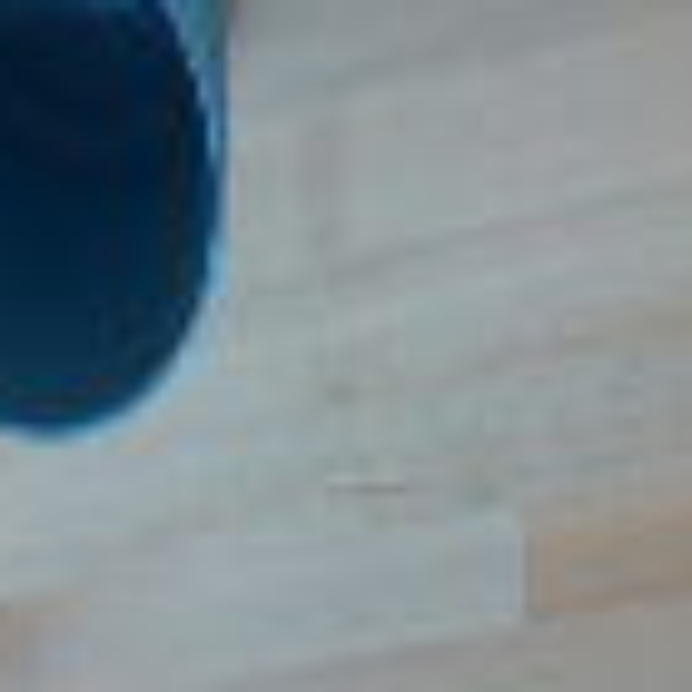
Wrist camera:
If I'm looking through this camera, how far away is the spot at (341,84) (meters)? 0.351 m.
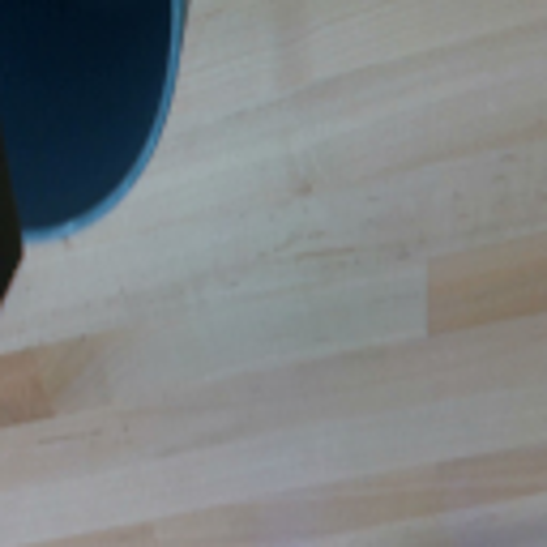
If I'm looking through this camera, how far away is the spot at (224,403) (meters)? 0.281 m.
